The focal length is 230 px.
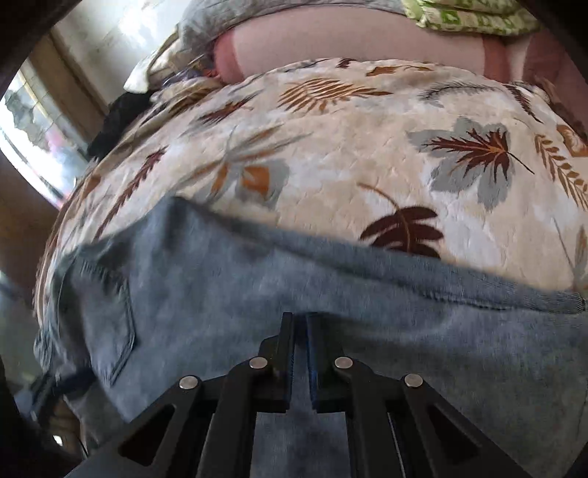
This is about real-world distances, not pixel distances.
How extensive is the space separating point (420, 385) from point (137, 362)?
17.7cm

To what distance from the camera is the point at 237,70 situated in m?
0.429

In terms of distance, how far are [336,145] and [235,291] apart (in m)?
0.160

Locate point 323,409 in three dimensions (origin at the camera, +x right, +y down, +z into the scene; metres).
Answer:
(0.009, 0.050, 0.063)

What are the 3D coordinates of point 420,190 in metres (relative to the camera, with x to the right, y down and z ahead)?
(0.094, -0.053, 0.150)

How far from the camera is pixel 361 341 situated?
0.349 ft

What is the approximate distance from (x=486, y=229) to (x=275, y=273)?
0.152m

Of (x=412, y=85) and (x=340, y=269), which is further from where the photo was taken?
(x=412, y=85)

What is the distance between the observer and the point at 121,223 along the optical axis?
0.238 meters

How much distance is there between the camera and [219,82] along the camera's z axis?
464 millimetres

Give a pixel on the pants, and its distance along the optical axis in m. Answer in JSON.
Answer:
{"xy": [332, 309], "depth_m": 0.118}

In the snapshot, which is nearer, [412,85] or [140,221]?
[140,221]

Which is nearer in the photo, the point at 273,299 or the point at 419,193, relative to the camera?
the point at 273,299

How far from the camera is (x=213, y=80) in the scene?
1.503ft

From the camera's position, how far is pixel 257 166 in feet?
0.682

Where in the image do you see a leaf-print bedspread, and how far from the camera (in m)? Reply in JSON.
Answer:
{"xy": [330, 146], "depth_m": 0.195}

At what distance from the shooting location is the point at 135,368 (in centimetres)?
12.3

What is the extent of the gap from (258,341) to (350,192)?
123 mm

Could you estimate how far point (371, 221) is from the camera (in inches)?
5.85
